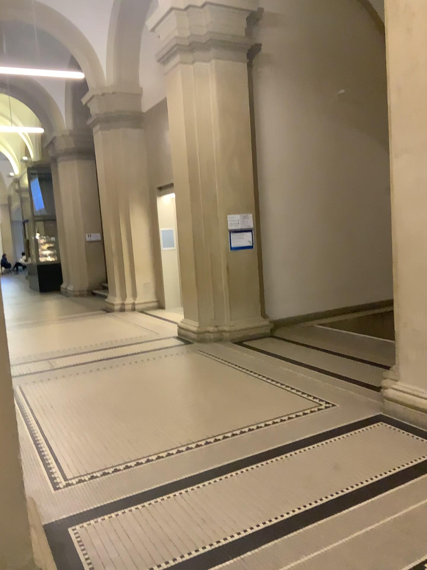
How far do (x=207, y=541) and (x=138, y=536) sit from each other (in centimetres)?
36

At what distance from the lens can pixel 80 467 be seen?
3.24 metres

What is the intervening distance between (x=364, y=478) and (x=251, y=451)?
31.6 inches

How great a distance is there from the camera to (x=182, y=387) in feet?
15.5

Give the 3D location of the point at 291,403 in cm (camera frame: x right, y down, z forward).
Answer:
(70, 110, 420)

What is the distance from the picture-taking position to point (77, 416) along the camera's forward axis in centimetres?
417

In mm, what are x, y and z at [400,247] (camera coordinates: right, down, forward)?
(1469, -247, 3709)

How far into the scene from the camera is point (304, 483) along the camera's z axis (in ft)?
9.38

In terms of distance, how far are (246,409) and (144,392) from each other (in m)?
1.12

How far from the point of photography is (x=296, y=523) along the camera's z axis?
2.48 metres

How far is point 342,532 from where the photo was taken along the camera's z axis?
2389 mm

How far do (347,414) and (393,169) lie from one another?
1984 mm

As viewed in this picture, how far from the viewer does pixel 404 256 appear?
142 inches

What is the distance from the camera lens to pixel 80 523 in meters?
2.61

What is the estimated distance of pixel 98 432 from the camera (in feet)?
12.6

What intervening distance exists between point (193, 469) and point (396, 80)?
3.17 m

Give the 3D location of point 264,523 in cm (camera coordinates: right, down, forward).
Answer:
(27, 129, 250)
